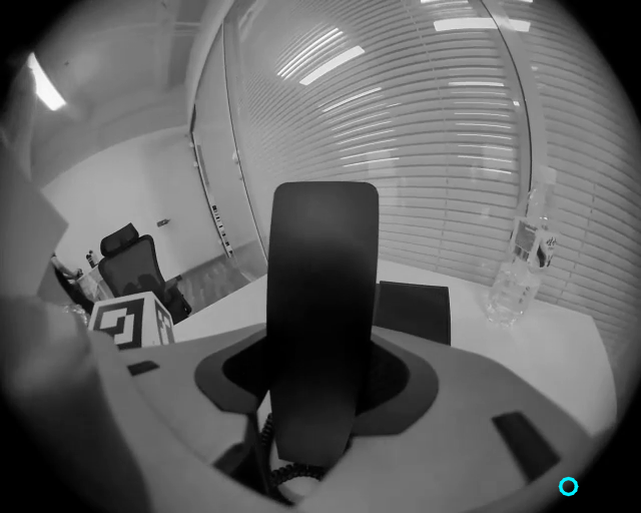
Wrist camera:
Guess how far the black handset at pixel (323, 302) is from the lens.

7.5 centimeters

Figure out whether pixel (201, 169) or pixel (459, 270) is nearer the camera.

pixel (459, 270)

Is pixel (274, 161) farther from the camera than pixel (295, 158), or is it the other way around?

pixel (274, 161)

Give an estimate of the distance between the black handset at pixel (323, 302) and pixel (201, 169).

297.4 centimeters

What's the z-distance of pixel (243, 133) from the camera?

60.8 centimeters

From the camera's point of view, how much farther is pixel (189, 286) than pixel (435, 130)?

156.3 centimeters

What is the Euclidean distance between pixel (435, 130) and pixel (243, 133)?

83.1 centimeters

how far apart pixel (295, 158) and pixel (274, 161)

13.4 centimeters

